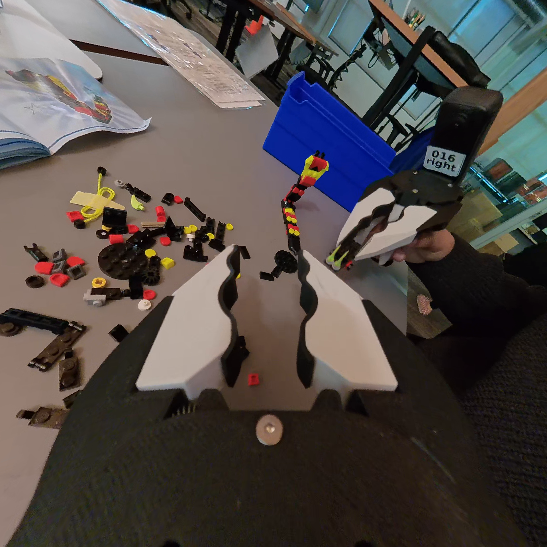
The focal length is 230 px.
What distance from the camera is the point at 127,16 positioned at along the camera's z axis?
16.48 inches

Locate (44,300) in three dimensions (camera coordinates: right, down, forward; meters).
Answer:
(-0.140, 0.017, 0.141)

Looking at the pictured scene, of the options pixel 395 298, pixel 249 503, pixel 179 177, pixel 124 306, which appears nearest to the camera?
pixel 249 503

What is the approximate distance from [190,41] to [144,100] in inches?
14.30

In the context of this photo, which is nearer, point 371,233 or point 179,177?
point 179,177

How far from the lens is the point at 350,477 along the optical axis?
0.143ft

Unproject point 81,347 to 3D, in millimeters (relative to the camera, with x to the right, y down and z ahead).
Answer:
(-115, 45, 138)

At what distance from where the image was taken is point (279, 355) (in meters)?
0.20

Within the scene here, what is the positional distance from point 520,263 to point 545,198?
2751mm

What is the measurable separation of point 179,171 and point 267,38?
3.26 metres

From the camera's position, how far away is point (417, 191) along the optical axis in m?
0.26

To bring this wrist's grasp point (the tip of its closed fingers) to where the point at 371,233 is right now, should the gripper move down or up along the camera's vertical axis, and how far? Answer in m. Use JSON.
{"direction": "up", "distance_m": 0.036}

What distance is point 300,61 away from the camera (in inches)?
153.06

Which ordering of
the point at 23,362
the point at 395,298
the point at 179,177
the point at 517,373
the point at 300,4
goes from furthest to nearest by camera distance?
the point at 300,4
the point at 395,298
the point at 179,177
the point at 517,373
the point at 23,362

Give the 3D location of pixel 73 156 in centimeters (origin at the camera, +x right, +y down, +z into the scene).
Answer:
(-17.9, -10.5, 20.6)

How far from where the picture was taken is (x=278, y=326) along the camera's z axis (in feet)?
0.73

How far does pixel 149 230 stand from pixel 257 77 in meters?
4.02

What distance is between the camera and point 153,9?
2.07 meters

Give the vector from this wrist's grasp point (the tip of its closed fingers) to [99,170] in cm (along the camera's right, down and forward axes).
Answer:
(-15.5, -7.8, 5.2)

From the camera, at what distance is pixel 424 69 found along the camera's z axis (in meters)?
1.26

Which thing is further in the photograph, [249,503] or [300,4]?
[300,4]

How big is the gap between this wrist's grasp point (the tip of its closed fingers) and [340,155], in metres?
0.32

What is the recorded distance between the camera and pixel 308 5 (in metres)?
4.31

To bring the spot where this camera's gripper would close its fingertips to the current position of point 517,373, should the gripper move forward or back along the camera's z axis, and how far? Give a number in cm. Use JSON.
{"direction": "forward", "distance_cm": 4.4}

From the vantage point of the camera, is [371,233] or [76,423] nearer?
[76,423]

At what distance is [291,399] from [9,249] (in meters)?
0.22

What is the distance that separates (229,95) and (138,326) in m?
0.55
